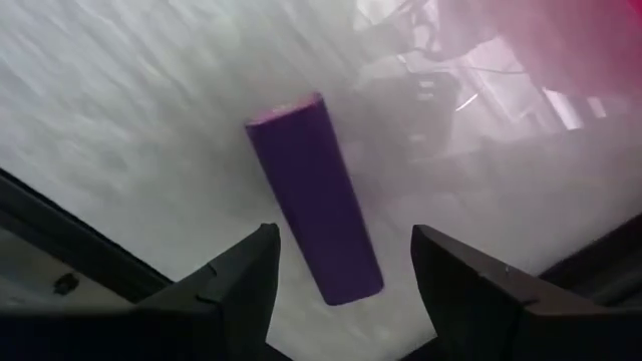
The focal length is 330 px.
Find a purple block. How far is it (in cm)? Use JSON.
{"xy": [316, 201], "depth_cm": 10.8}
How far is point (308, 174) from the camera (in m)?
0.104
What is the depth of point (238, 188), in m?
0.124
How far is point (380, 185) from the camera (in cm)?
12.7
